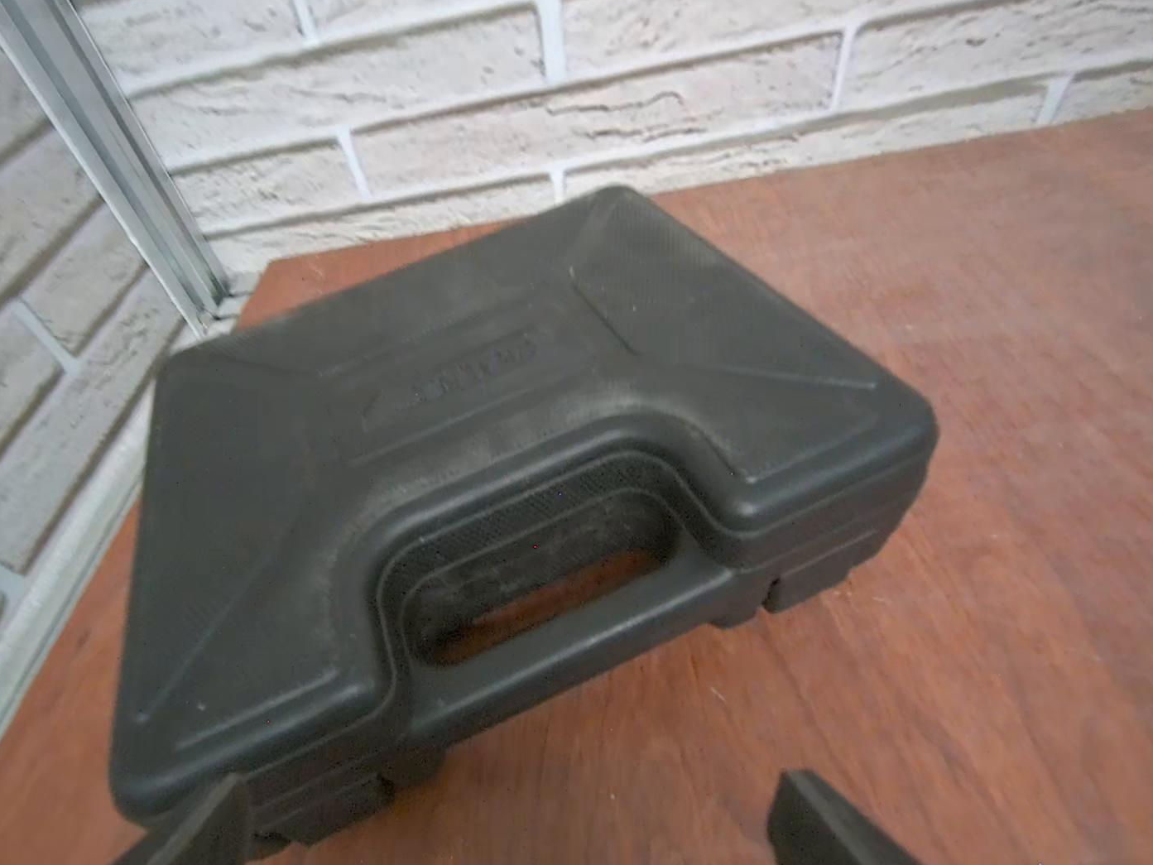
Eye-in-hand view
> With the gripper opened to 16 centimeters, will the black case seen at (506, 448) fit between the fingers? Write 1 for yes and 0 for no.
0
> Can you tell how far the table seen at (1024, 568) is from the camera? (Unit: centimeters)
18.9 centimeters.
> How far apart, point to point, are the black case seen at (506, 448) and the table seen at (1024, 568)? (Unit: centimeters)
Around 18.1 centimeters, point to point.
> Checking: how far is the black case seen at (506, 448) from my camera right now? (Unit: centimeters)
Somewhere near 17.5 centimeters.
